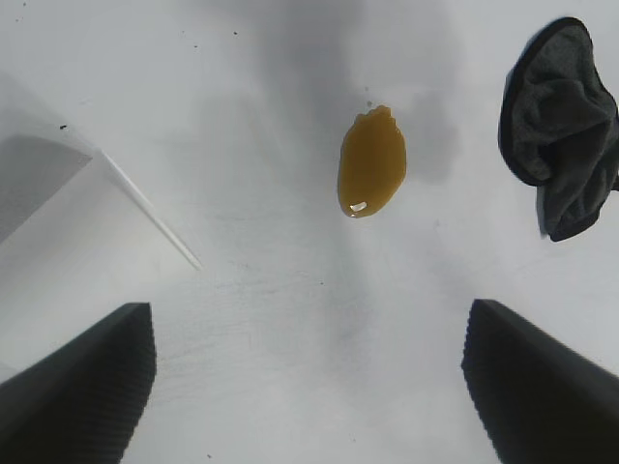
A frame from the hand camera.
Tell me how far into the scene the cup at (44, 173) sits, measured from the camera. Report lengths in cm. Answer in a sentence. Answer: The cup at (44, 173) lies at roughly 23.4cm from the camera.
How far into the scene is the stain at (371, 161), counting from the camera? Report lengths in cm. Answer in a sentence. Answer: The photo places the stain at (371, 161) at a depth of 32.4cm.
i need the depth for the point at (480, 128)
Report lengths in cm. Answer in a sentence. Answer: The distance between the lens and the point at (480, 128) is 36.4cm.
What's the as-the-crow-flies distance from the rag at (563, 125) to the cup at (44, 173)? Report lengths in cm. Answer in a sentence. Answer: The actual distance between the rag at (563, 125) and the cup at (44, 173) is close to 33.6cm.
Is the rag at (563, 125) at less than 80cm from the camera? Answer: Yes.
What is the depth value of the point at (254, 140)? Report lengths in cm. Answer in a sentence. Answer: The distance between the lens and the point at (254, 140) is 28.3cm.
Of the point at (119, 449) and the point at (30, 210), which lies nearer to the camera? Answer in a sentence. Answer: Comparing how far the point at (119, 449) and the point at (30, 210) are from the camera, the nearer is the point at (119, 449).
Distance from camera to the point at (559, 332) minus distance to the point at (19, 289): what is it? Report lengths in cm. Answer in a sentence. Answer: Along the viewing axis, the point at (559, 332) lies beyond the point at (19, 289) by 19.5cm.
